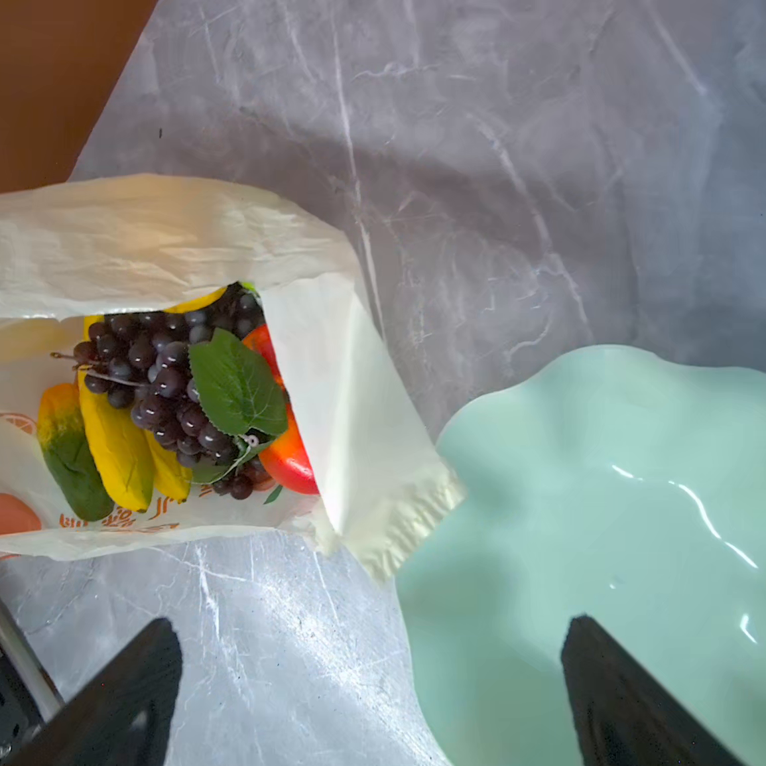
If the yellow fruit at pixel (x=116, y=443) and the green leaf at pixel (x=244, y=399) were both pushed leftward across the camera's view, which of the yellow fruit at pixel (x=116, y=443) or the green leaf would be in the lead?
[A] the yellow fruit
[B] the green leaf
A
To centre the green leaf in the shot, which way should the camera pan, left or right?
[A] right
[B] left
B
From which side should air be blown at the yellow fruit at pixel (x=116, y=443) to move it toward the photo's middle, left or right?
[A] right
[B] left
B
